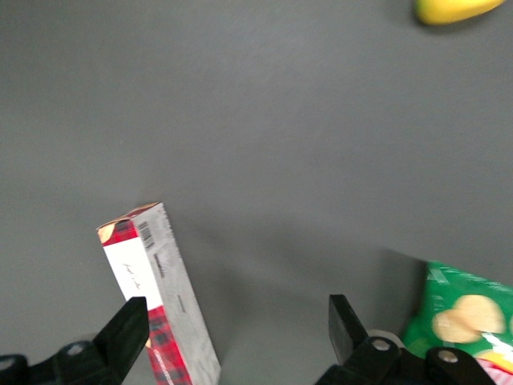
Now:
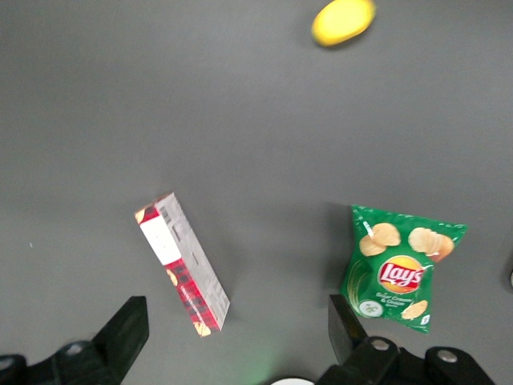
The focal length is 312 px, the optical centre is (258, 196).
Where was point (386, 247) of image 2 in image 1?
[478, 333]
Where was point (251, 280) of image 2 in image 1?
[255, 340]
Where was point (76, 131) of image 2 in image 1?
[31, 91]
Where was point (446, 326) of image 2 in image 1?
out of view
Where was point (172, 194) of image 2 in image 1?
[160, 205]
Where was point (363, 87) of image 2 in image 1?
[469, 92]
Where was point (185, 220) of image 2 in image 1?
[174, 245]
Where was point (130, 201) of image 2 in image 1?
[97, 205]
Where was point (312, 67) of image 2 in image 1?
[400, 51]
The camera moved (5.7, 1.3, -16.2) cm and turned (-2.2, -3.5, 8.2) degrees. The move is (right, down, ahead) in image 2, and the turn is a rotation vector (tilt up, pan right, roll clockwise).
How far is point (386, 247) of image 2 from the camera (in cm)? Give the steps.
In image 1: (478, 333)
Lens distortion: small
Corrected for the turn = (478, 333) rotated by (2.2, 3.5, -8.2) degrees = (522, 290)
Disparity in x = 522 − 386 = 136 px
Pixels from centre = 522 − 258 = 264 px
Depth = (focal length × move right − pixels from centre × move ahead) ÷ disparity = (312 × 5.7 − 264 × (-16.2)) ÷ 136 = (1778.4 − (-4276.8)) ÷ 136 = 6055.2 ÷ 136 = 44.5 cm
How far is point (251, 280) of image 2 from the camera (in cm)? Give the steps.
In image 1: (255, 340)
Lens distortion: small
Corrected for the turn = (255, 340) rotated by (2.2, 3.5, -8.2) degrees = (293, 324)
Disparity in y = 324 − 280 = 44 px
Pixels from centre = 324 − 196 = 128 px
Depth = (focal length × move down − pixels from centre × move ahead) ÷ disparity = (312 × 1.3 − 128 × (-16.2)) ÷ 44 = (405.6 − (-2073.6)) ÷ 44 = 2479.2 ÷ 44 = 56.3 cm
